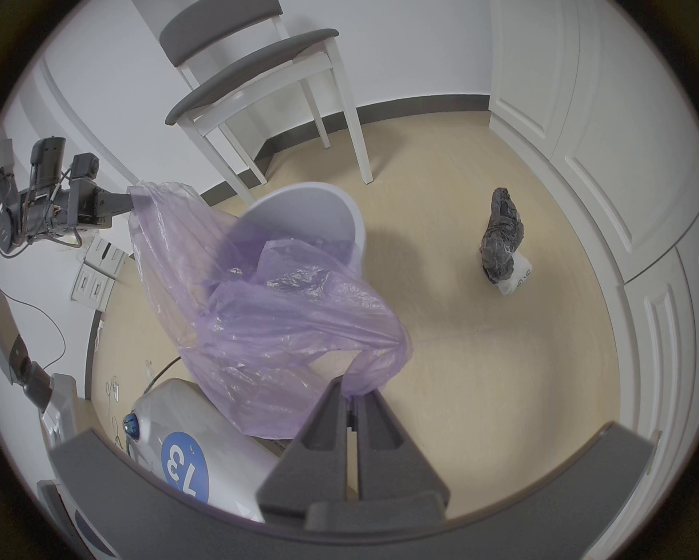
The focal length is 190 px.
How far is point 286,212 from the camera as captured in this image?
11.28 inches

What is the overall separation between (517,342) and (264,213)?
0.521 m

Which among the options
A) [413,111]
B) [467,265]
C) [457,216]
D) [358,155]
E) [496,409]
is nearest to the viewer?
[496,409]

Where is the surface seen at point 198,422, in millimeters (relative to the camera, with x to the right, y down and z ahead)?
(-169, 159, 143)

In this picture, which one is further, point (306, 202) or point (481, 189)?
point (481, 189)

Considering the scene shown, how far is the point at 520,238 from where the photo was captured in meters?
0.231

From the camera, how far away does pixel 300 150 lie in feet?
2.621

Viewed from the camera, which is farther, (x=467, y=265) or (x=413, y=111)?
(x=413, y=111)

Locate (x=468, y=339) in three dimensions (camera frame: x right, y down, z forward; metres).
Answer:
(0.230, 0.114, 0.317)

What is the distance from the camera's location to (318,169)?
2.220ft

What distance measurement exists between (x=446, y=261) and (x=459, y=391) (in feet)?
0.878

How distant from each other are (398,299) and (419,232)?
181 mm

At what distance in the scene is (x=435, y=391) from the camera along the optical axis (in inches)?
11.66

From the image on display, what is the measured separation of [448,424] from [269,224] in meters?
0.474

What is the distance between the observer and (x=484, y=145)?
0.521m

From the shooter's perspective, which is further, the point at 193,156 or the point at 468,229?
the point at 193,156

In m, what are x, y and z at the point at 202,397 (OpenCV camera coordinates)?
(-0.197, 0.156, 0.187)

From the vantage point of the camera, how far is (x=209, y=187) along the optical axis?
72.8 cm

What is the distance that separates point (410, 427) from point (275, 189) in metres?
0.875

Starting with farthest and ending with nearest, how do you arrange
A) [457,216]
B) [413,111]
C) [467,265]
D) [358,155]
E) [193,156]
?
[413,111] > [193,156] > [358,155] > [457,216] > [467,265]

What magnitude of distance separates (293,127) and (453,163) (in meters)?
0.766

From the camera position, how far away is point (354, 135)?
420 mm

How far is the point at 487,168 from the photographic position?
47.1cm
